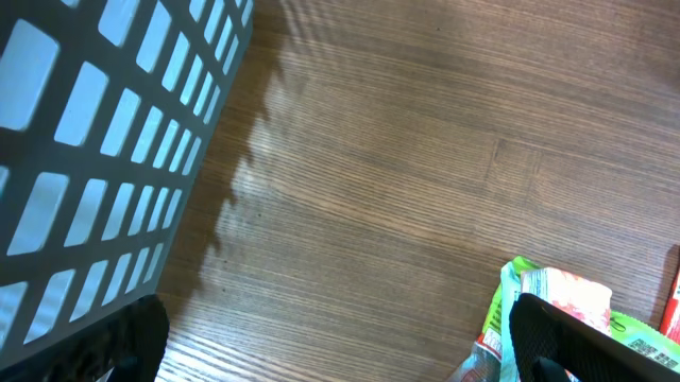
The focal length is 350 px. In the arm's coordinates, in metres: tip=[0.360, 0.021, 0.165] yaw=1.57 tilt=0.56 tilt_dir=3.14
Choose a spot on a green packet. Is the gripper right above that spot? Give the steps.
Green packet: pixel (633, 333)
Going straight down, the gripper lands at: (339, 257)
Gap right in the picture ~ 0.217 m
Gap up in the picture ~ -0.053 m
Picture right, in the arm's axes = (cos(yaw), sin(yaw)) = (cos(1.57), sin(1.57)) = (0.001, 1.000)
Picture up, in the arm's axes = (-sin(yaw), cos(yaw)) = (-1.000, 0.001)
Move = gap right * picture right + gap up * picture up = 0.217 * (0.001, 1.000) + (-0.053) * (-1.000, 0.001) = (0.053, 0.217) m
Target = tip + move = (0.360, 0.021) + (0.053, 0.217) = (0.413, 0.238) m
Distance to move = sqrt(0.053**2 + 0.217**2) = 0.223 m
Lined up (within 0.02 m)? 0.223 >= 0.02, so no
